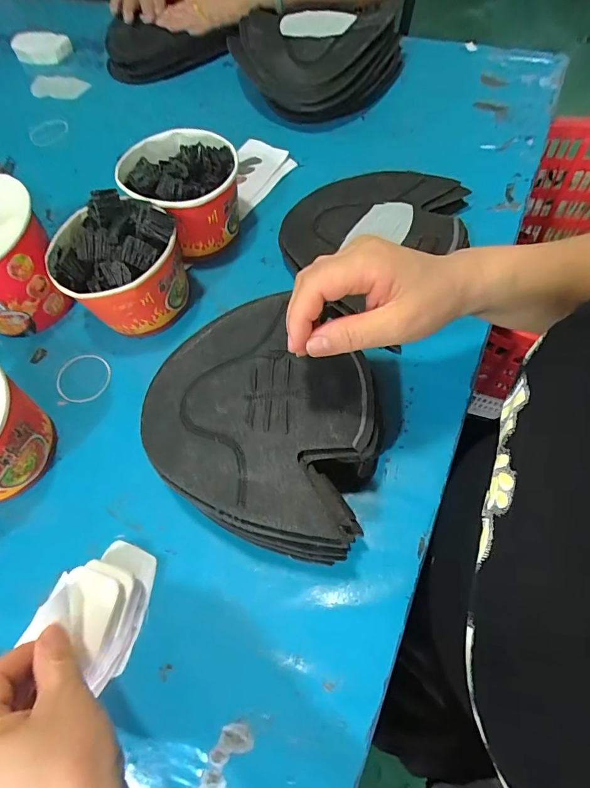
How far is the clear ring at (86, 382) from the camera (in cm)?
42.3
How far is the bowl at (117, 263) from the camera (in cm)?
41.7
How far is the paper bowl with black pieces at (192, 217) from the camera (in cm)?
46.2
